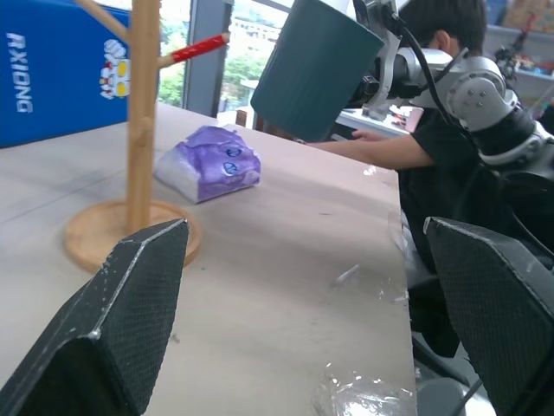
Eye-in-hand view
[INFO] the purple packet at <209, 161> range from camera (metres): 0.419
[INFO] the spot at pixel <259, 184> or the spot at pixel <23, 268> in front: spot at pixel <23, 268>
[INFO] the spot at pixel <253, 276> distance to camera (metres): 0.318
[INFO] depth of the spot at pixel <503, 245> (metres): 0.069
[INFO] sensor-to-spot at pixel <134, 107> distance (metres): 0.253
